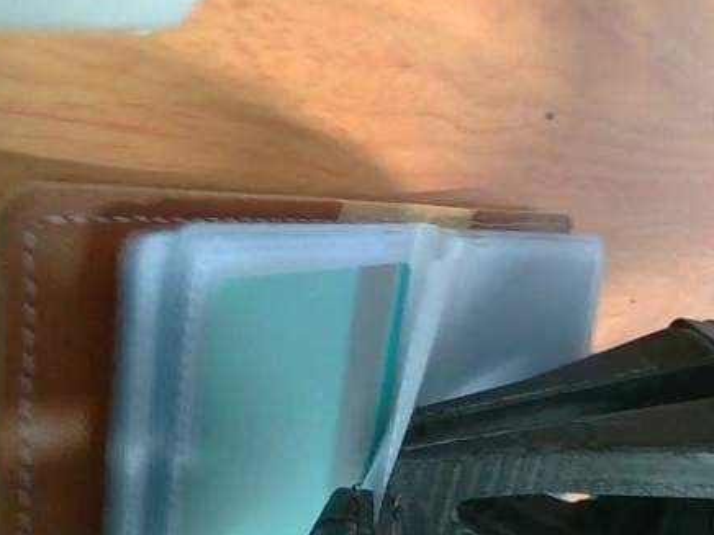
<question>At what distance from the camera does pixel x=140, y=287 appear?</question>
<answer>The depth is 8.0 cm.</answer>
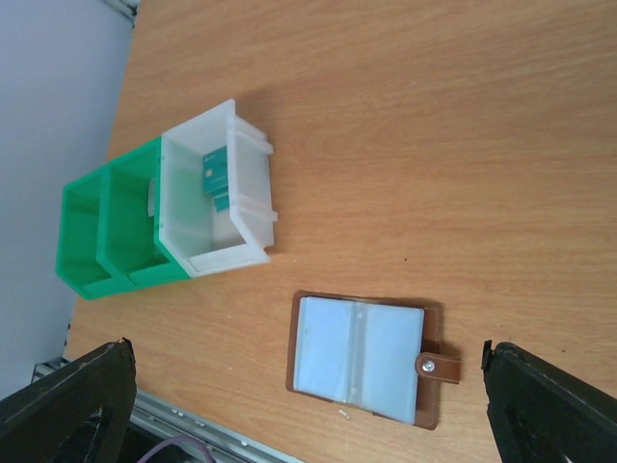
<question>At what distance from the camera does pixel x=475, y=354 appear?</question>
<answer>The depth is 31.5 cm.</answer>
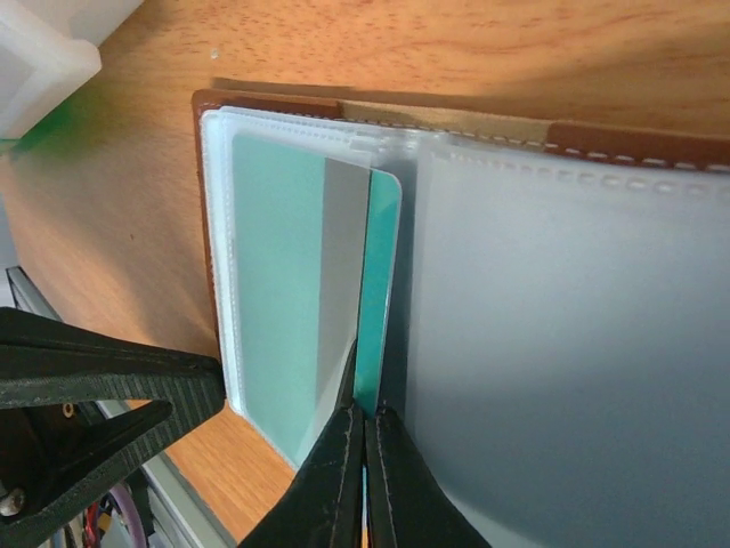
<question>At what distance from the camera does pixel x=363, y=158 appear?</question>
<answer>The depth is 7.9 cm.</answer>
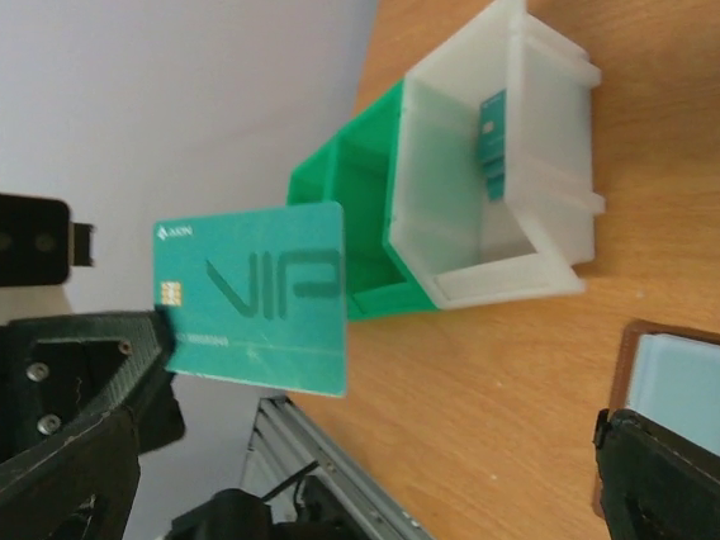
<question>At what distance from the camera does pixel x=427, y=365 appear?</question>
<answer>The depth is 41.7 cm.</answer>
